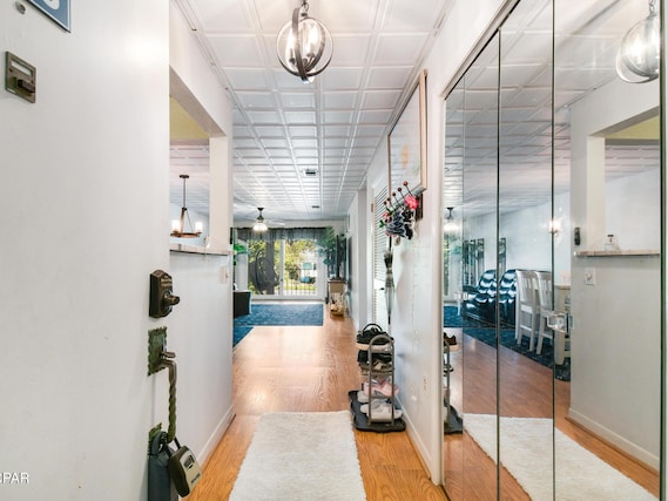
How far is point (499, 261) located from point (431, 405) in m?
1.00

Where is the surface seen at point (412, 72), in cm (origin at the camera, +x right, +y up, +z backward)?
(51, 117, -224)

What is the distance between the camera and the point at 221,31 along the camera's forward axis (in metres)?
1.81

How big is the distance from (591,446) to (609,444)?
0.08m

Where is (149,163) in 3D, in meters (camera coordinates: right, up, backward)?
(-0.57, 0.27, -1.02)

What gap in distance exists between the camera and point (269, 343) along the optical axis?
5.22m

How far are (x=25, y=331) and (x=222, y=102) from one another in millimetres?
2218

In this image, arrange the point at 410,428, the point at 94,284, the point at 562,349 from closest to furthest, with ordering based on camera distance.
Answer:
the point at 94,284 → the point at 562,349 → the point at 410,428

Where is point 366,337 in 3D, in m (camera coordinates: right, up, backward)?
(0.27, -0.71, -2.80)

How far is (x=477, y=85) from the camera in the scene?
1613 mm

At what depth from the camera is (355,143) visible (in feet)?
11.9

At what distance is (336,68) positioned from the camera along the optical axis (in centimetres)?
217

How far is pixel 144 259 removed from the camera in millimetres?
984

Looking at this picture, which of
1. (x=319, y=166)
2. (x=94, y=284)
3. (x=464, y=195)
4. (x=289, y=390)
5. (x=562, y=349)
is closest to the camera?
(x=94, y=284)

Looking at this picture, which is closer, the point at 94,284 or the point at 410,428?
the point at 94,284

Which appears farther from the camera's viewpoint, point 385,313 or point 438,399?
point 385,313

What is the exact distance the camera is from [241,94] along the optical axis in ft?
8.20

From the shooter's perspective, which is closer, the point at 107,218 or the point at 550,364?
the point at 107,218

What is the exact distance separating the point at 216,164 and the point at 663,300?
2.57 metres

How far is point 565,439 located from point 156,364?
1247 millimetres

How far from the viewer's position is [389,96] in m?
2.59

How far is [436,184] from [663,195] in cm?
129

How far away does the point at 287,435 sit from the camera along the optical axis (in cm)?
236
